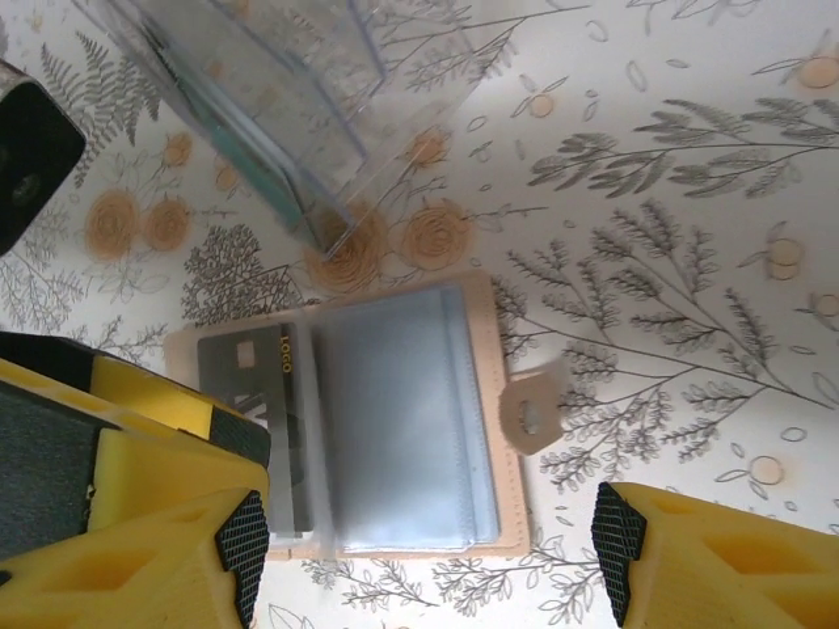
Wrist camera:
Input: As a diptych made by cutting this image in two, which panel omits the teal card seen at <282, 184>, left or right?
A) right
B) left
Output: A
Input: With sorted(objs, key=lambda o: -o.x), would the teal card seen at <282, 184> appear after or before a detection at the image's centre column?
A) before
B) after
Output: B
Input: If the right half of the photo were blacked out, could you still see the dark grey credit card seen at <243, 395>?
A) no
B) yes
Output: B
